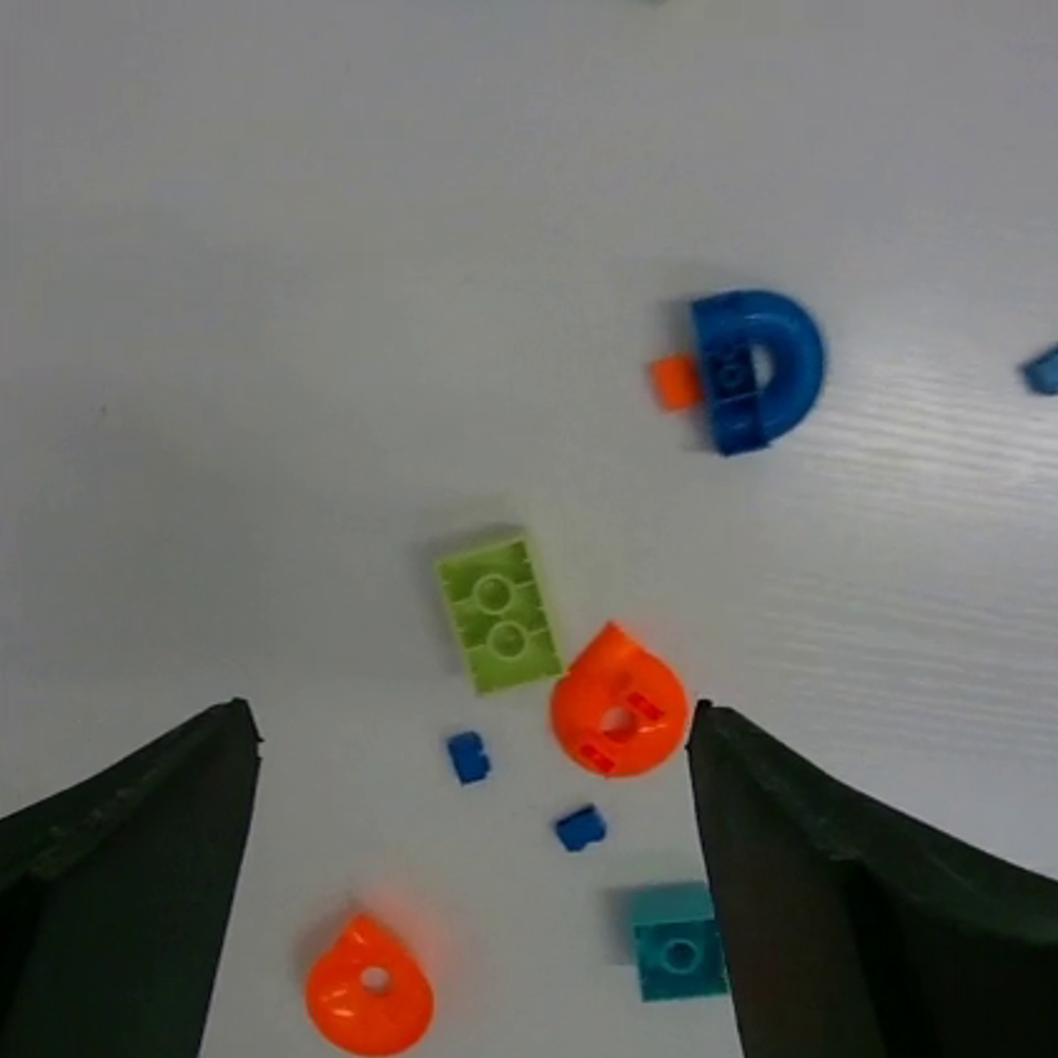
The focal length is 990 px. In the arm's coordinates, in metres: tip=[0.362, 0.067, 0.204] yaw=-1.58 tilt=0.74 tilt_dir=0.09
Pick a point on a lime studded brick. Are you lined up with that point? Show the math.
Lime studded brick: at (495, 602)
Going straight down, the gripper lands at: (540, 591)
Gap right in the picture ≈ -0.015 m
Gap up in the picture ≈ -0.004 m
Picture right, in the arm's axes = (cos(yaw), sin(yaw)) = (cos(-1.58), sin(-1.58)) = (-0.009, -1.000)
Picture up, in the arm's axes = (-sin(yaw), cos(yaw)) = (1.000, -0.009)
Move = gap right · picture right + gap up · picture up = -0.015 · (-0.009, -1.000) + (-0.004) · (1.000, -0.009) = (-0.004, 0.015) m
Target = tip + move = (0.362, 0.067) + (-0.004, 0.015) = (0.358, 0.082) m
Distance to move = √((-0.004)² + 0.015²) = 0.016 m
Lined up (within 0.02 m)? 0.016 < 0.02, so yes
